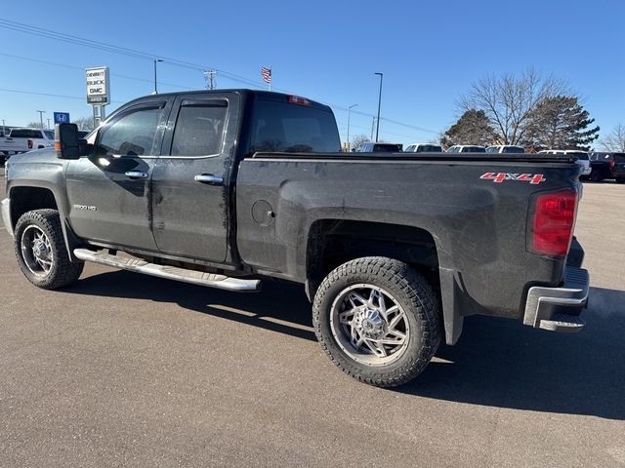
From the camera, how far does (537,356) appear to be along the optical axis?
382cm

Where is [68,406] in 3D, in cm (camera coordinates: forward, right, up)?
(291, -154, -109)

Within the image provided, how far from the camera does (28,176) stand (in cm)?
509

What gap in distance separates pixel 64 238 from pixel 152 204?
1448mm

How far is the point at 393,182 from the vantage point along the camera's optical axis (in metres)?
3.04

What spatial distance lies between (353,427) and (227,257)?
5.73 feet

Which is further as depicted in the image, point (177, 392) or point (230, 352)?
point (230, 352)

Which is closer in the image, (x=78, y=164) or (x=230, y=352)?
(x=230, y=352)

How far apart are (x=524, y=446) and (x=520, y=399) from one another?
56 cm

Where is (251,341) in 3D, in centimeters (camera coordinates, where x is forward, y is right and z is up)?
(395, -52, -92)

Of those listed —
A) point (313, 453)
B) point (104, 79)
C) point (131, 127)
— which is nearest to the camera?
point (313, 453)

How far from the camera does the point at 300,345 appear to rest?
12.8 feet

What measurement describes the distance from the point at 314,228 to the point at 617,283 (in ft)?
15.7

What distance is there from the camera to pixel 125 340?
12.7 feet

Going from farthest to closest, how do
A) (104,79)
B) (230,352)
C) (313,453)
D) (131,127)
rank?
1. (104,79)
2. (131,127)
3. (230,352)
4. (313,453)

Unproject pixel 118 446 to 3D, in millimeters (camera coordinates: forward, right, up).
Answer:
(2551, -1070, -1172)

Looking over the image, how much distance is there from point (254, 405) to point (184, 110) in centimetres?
262

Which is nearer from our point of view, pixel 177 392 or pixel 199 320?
pixel 177 392

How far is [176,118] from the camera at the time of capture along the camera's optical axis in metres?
4.18

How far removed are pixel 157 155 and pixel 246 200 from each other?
3.74ft

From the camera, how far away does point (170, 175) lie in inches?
159

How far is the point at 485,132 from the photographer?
153 ft

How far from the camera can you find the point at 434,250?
3.33m
